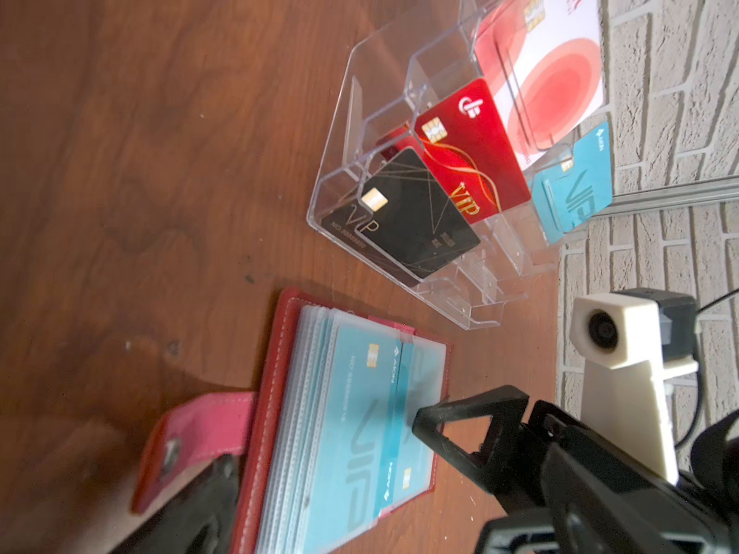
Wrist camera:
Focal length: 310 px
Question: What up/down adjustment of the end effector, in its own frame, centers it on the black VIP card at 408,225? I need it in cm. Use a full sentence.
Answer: The gripper's vertical error to the black VIP card at 408,225, expressed in its own frame, is 4.2 centimetres up.

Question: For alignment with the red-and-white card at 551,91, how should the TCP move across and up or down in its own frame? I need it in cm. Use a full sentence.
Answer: To center the red-and-white card at 551,91 on the tool axis, the gripper moves 8.7 centimetres right and 10.2 centimetres up.

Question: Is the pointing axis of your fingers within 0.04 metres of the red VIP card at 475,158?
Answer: No

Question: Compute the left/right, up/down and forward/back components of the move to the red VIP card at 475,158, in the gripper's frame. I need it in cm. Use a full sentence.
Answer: In gripper coordinates, the offset from the fingertips to the red VIP card at 475,158 is 4.4 centimetres right, 7.2 centimetres up and 10.7 centimetres forward.

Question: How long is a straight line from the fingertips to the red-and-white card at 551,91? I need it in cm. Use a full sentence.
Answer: The distance from the fingertips to the red-and-white card at 551,91 is 18.5 centimetres.

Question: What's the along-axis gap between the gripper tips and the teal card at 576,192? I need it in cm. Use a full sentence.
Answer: To be level with the teal card at 576,192, the gripper must still advance 17.5 centimetres.

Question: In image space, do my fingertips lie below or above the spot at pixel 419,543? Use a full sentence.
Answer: In the image, the fingertips are above the spot at pixel 419,543.

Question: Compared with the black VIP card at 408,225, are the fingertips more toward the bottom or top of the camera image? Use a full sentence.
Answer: The fingertips are closer to the bottom edge than the black VIP card at 408,225.

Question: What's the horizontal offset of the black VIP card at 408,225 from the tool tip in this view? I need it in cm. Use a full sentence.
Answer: To be in line with the black VIP card at 408,225, the fingertips should slide 1.1 centimetres right.

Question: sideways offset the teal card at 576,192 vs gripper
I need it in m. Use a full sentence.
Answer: The lateral move that lines the hand up with the teal card at 576,192 is 0.142 metres right.

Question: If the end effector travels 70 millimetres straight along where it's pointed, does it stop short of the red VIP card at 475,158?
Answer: Yes

